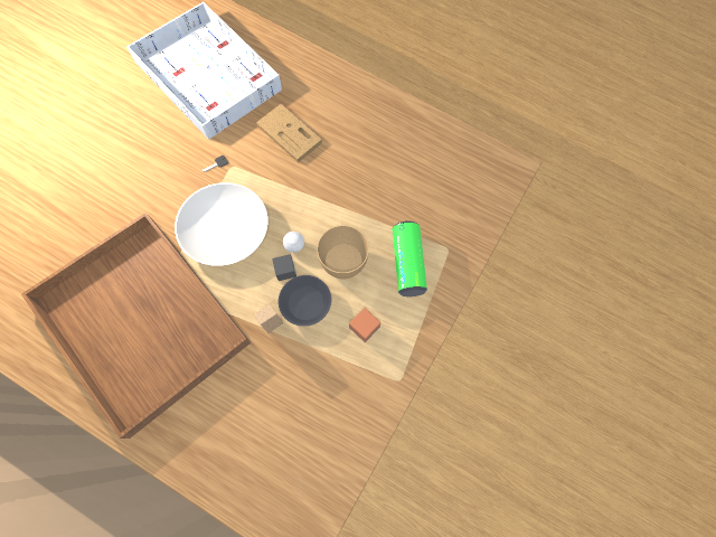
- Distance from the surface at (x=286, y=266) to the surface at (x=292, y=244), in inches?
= 1.7
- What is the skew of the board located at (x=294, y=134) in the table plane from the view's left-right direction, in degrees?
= 44
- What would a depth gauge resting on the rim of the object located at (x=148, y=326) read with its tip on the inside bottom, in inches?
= 1.3
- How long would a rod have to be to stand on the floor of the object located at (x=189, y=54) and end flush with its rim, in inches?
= 1.6
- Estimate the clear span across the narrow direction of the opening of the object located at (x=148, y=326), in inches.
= 9.0
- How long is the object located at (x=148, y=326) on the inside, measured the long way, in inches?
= 11.7
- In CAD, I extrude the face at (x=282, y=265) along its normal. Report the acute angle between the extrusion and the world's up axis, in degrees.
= 0
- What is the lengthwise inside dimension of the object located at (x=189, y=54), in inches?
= 9.9
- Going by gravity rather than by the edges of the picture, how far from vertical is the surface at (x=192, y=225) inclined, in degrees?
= 58
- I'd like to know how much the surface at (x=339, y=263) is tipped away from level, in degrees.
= 0
